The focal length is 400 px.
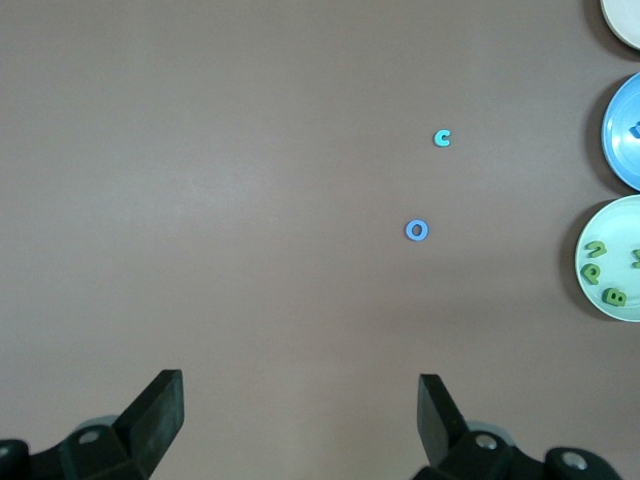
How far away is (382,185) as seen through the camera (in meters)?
0.629

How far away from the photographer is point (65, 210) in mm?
634

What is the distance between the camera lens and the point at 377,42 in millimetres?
616

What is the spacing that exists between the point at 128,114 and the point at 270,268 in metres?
0.328

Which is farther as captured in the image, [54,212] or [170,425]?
[54,212]

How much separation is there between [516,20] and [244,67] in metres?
0.429

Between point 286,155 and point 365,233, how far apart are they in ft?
0.574

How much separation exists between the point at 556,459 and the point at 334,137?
572 mm

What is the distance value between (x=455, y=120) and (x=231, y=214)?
0.381 m

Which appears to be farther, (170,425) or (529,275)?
(529,275)

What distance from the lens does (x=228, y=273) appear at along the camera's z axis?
0.637 m

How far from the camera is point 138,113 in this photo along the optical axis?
0.625 m

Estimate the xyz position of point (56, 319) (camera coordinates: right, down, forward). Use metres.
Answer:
(-0.424, 0.128, 0.644)

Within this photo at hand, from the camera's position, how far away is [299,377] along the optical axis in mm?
645

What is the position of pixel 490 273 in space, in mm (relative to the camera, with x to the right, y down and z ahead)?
(274, 53, 634)

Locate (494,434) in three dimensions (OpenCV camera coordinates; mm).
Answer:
(47, 52, 106)

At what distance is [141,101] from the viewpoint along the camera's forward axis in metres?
0.624

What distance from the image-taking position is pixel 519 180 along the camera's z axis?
2.053 ft

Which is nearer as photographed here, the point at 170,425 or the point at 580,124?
the point at 170,425

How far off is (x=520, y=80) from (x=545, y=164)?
0.453 feet

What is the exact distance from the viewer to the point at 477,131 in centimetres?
62.2
